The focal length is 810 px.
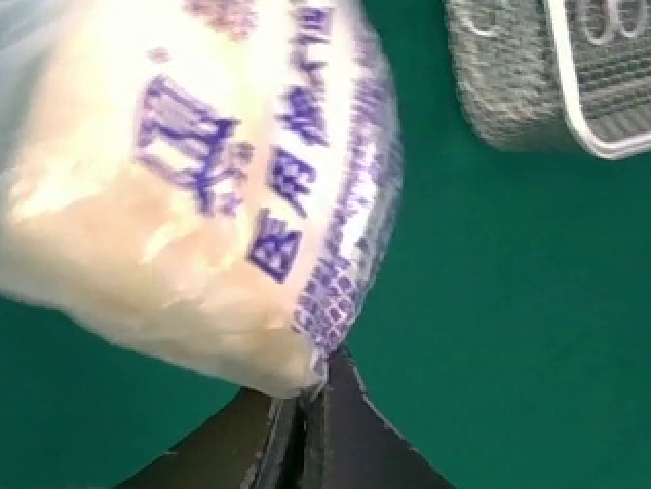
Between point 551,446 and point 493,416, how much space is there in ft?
0.154

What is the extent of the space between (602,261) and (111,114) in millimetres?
372

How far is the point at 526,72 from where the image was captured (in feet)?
1.032

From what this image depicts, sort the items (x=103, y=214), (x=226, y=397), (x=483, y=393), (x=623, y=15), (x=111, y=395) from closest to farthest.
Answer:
(x=103, y=214) < (x=111, y=395) < (x=226, y=397) < (x=483, y=393) < (x=623, y=15)

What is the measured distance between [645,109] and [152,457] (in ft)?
0.948

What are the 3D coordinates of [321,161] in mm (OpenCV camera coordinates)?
(0, -10, 96)

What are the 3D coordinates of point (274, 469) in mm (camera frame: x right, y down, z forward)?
(-5, 24, 86)

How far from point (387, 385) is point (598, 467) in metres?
0.158

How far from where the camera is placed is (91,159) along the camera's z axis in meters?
0.088

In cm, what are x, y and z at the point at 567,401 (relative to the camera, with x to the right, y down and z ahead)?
(12.6, 8.2, 41.4)

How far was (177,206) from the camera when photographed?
0.296ft

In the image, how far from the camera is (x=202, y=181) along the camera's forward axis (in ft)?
0.299

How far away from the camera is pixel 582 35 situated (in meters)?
0.396

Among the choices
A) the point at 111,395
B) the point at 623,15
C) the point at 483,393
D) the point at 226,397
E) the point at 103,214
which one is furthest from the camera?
the point at 623,15

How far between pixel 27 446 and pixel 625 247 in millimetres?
311

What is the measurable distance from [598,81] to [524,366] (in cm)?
14.9

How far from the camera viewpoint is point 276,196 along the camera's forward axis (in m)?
0.094

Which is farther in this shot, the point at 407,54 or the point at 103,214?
the point at 407,54

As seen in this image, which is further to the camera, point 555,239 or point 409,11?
point 555,239

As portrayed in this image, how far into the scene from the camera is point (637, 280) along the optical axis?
0.436m

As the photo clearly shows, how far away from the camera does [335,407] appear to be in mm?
105

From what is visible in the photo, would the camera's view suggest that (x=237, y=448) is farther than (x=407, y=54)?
No

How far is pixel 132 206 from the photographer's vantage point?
89mm
